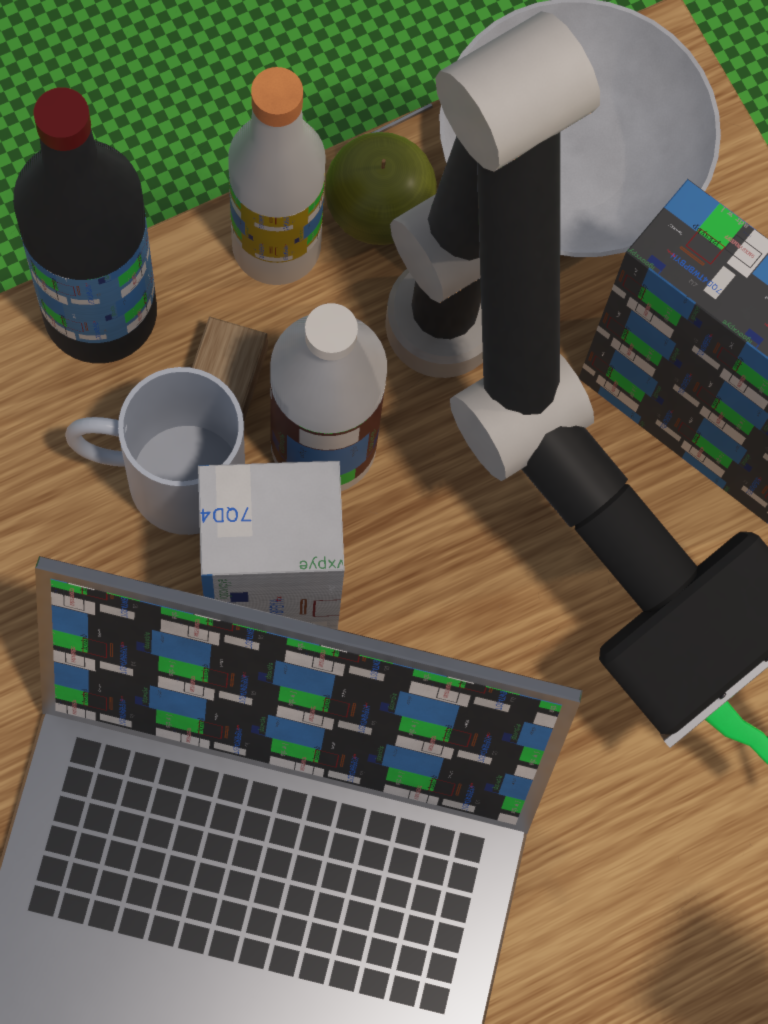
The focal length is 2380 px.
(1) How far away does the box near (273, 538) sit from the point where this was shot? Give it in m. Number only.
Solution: 1.38
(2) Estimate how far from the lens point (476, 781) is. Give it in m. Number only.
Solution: 1.44
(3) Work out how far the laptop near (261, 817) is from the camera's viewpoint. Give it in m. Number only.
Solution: 1.48
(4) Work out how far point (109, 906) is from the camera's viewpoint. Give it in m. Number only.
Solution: 1.46
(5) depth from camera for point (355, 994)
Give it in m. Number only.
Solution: 1.45
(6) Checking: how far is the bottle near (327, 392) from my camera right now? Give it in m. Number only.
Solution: 1.39
